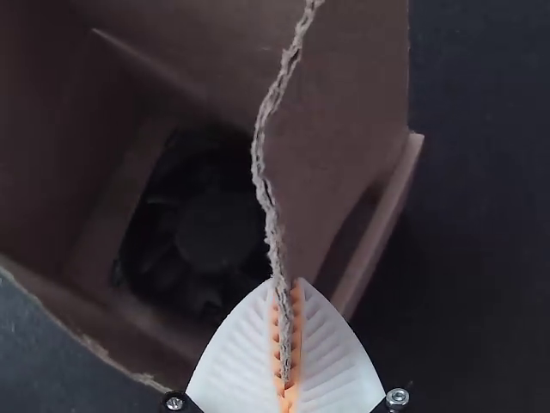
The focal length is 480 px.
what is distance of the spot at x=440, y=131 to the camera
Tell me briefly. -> Seen from the camera, the spot at x=440, y=131 lies at a depth of 0.241 m.
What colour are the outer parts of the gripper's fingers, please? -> White.
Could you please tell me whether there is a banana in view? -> No, there isn't.
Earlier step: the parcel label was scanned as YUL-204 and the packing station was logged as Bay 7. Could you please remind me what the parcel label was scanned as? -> The parcel label was scanned as YUL-204.
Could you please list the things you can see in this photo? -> A cardboard box, a dark fan inside it, a gripper with ribbed fingers, and a dark surface around the box.
